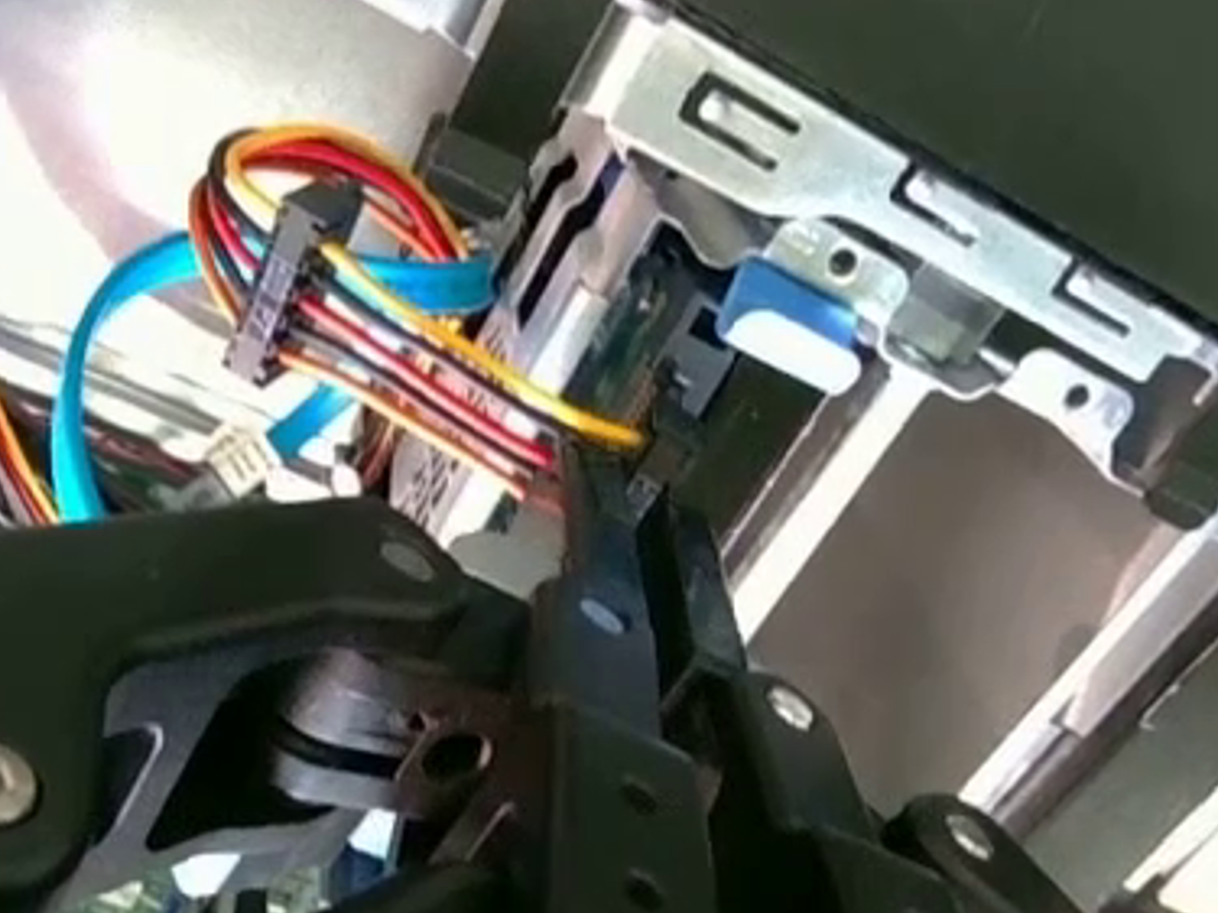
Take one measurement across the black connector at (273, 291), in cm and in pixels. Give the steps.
Physical size: about 2.6 cm
Endpoints: (228, 368), (337, 184)
Size in the image = sqrt((337 - 228)^2 + (368 - 184)^2) = 214 px
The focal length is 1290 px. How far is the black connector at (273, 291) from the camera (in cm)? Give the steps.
Depth = focal length * physical size / size in the image = 1290 * 2.6 / 214 = 15.7 cm
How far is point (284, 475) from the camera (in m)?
0.274
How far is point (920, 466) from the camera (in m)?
0.261
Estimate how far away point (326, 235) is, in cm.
15.0
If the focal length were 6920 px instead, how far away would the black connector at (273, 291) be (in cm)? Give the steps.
Depth = focal length * physical size / size in the image = 6920 * 2.6 / 214 = 84.1 cm
